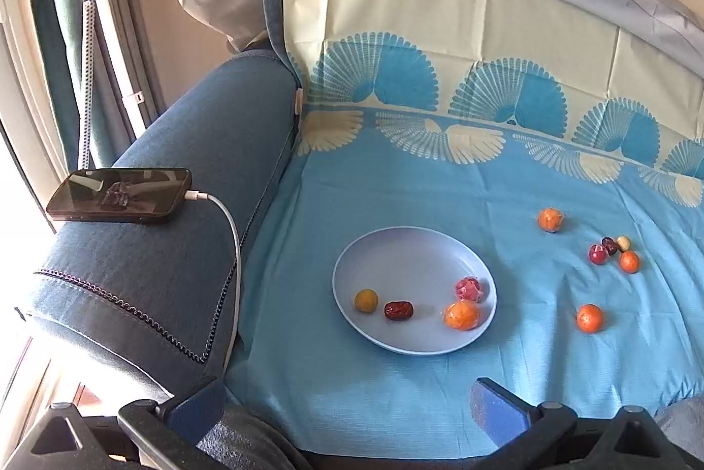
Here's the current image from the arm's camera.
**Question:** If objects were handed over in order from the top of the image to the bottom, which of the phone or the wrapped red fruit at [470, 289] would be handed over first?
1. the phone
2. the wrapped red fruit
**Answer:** 1

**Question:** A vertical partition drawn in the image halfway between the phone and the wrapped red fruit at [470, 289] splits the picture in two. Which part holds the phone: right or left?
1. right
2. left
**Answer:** 2

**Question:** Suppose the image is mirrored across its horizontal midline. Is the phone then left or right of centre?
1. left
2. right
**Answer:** 1

